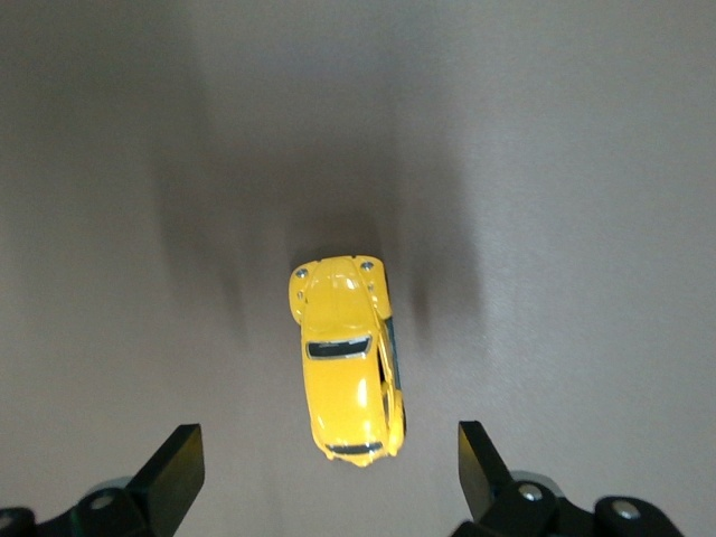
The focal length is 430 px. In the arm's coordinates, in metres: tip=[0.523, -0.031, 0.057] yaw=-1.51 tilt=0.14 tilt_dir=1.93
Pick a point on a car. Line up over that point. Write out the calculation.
Car: pixel (346, 358)
Spot straight below the gripper: (340, 405)
Gap right in the image ≈ 0.003 m
Gap up in the image ≈ 0.021 m
Image right, in the arm's axes = (cos(yaw), sin(yaw)) = (cos(-1.51), sin(-1.51)) = (0.061, -0.998)
Image up, in the arm's axes = (-sin(yaw), cos(yaw)) = (0.998, 0.061)
Move = gap right × image right + gap up × image up = 0.003 × (0.061, -0.998) + 0.021 × (0.998, 0.061) = (0.021, -0.002) m
New position = tip + move = (0.523, -0.031) + (0.021, -0.002) = (0.544, -0.033) m
Length of the move = √(0.021² + (-0.002)²) = 0.021 m
Lined up before the move (within 0.02 m)? 0.021 ≥ 0.02, so no
